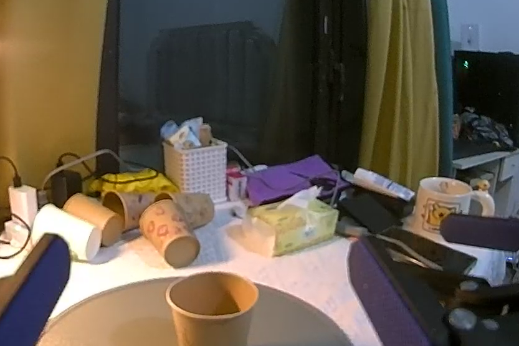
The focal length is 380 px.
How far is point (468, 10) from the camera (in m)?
1.68
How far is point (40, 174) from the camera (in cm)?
59.4
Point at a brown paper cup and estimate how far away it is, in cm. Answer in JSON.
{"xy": [162, 222], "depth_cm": 50.9}
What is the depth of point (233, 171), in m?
0.77
